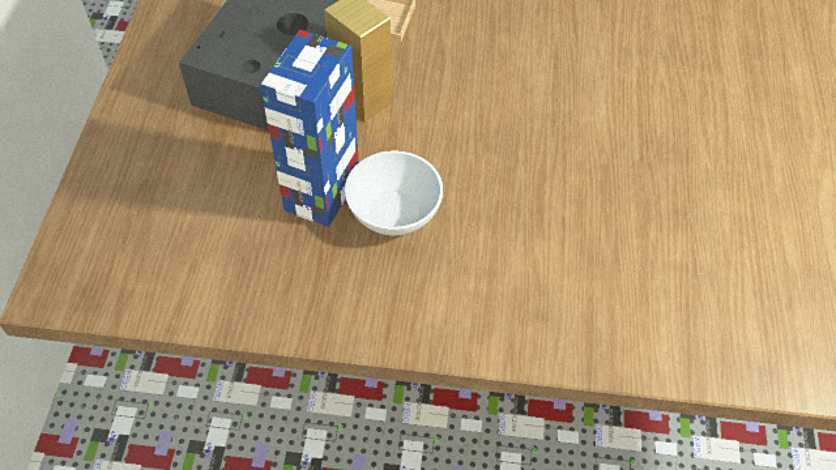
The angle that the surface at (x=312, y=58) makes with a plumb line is 90 deg.
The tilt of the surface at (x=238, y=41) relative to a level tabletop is 0 deg.
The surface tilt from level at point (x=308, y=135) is 90 deg.
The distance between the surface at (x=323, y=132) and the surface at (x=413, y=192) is 16.4 centimeters.
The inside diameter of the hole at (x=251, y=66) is 2.0 centimeters.
